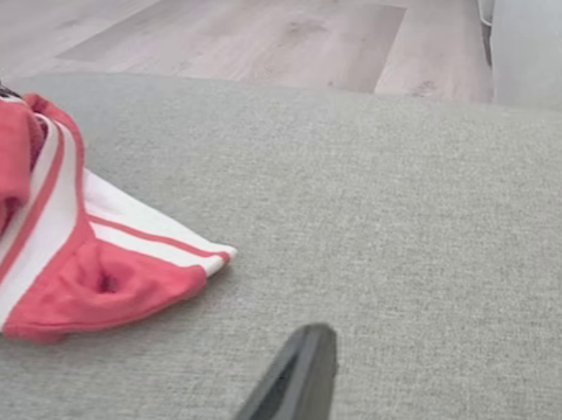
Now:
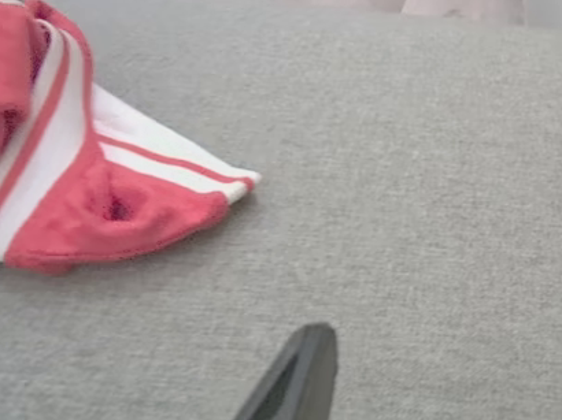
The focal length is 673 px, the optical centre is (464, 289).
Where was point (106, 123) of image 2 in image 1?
[96, 205]
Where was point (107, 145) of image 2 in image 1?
[97, 225]
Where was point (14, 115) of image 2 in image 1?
[15, 201]
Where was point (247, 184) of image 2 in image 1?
[224, 257]
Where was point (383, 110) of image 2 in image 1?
[349, 187]
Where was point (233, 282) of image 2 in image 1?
[210, 346]
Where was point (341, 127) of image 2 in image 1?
[311, 204]
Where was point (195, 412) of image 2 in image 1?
out of view
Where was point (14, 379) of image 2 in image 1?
out of view
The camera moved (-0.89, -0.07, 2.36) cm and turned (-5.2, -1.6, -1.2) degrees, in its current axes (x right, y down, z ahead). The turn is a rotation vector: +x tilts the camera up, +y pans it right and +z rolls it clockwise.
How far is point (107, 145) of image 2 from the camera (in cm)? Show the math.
In image 1: (97, 225)
Lens distortion: small
Corrected for the turn = (97, 225) rotated by (5.2, 1.6, 1.2) degrees = (118, 157)
Shift in y = 157 - 145 = 12 px
Pixels from centre = 157 - 289 = -132 px
Depth = (focal length * move down - pixels from centre * move ahead) / shift = (673 * (-0.07) - (-132) * 2.36) / 12 = (-47.11 - (-311.52)) / 12 = 264.41 / 12 = 22.0 cm
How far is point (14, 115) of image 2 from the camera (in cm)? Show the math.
In image 1: (15, 201)
Lens distortion: too large to triangulate
Depth by eye ~ 19.0 cm
